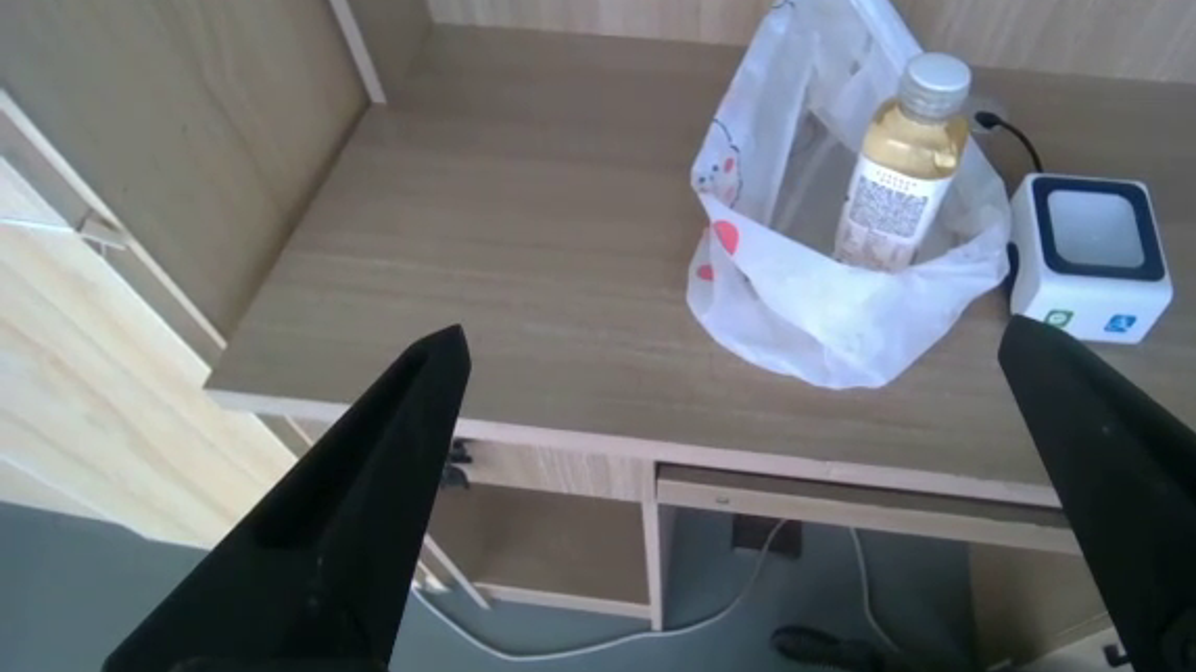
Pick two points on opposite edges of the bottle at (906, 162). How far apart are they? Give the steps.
True span: about 5.7 cm
Edge pixels: (863, 145), (950, 180)
Apparent span = sqrt((950 - 863)^2 + (180 - 145)^2) = 94 px
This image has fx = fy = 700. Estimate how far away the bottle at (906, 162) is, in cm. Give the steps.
Depth = focal length * true span / apparent span = 700 * 5.7 / 94 = 42.4 cm
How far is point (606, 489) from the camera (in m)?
0.569
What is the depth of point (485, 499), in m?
0.997
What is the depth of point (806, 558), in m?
1.122
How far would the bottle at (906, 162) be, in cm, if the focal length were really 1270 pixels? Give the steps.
Depth = focal length * true span / apparent span = 1270 * 5.7 / 94 = 77.0 cm
